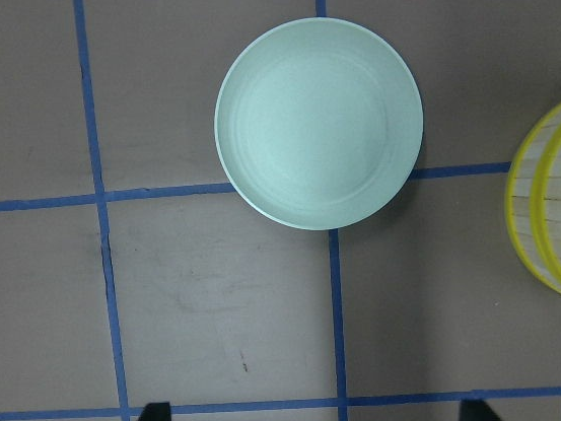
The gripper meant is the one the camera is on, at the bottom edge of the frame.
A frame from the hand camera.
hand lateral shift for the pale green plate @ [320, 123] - right 3 centimeters
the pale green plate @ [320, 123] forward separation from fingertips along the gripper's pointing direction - 33 centimeters
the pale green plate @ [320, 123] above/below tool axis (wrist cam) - up 14 centimeters
